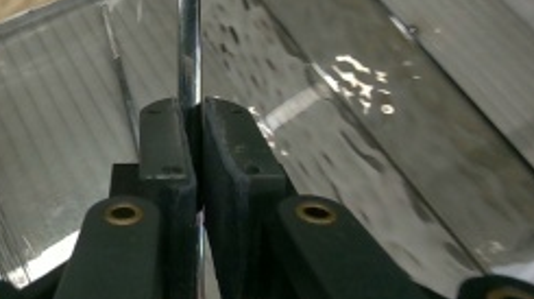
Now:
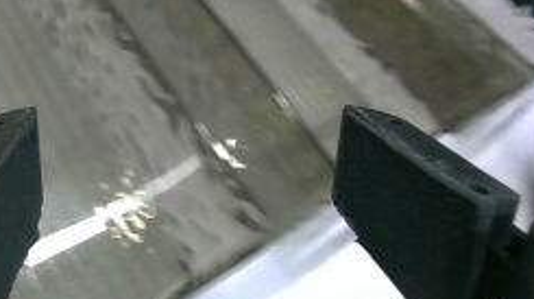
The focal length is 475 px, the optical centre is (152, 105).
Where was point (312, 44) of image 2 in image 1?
[515, 16]
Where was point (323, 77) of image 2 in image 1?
[532, 58]
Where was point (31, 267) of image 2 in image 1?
out of view
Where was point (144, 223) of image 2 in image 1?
hidden
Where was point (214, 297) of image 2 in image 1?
out of view
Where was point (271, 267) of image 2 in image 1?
hidden
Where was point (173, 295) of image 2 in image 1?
out of view
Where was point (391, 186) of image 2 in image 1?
on the gripper
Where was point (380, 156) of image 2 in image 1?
on the gripper
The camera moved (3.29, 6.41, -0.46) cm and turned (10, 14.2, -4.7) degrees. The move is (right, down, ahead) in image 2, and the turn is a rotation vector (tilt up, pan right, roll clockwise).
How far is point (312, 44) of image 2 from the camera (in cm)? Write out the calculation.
Match in image 1: (515, 16)
Lens distortion: small
With the camera's turn undone = (515, 16) rotated by (-10, -14.2, 4.7) degrees = (355, 128)
Shift in y = 128 - 44 = 84 px
Pixels from centre = 128 - 105 = 23 px
Depth = (focal length × move down - pixels from centre × move ahead) / shift = (475 × 6.41 - 23 × (-0.46)) / 84 = (3044.75 - (-10.58)) / 84 = 3055.33 / 84 = 36.4 cm
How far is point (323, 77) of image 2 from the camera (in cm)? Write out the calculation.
Match in image 1: (532, 58)
Lens distortion: small
With the camera's turn undone = (532, 58) rotated by (-10, -14.2, 4.7) degrees = (368, 165)
Shift in y = 165 - 77 = 88 px
Pixels from centre = 165 - 105 = 60 px
Depth = (focal length × move down - pixels from centre × move ahead) / shift = (475 × 6.41 - 60 × (-0.46)) / 88 = (3044.75 - (-27.6)) / 88 = 3072.35 / 88 = 34.9 cm
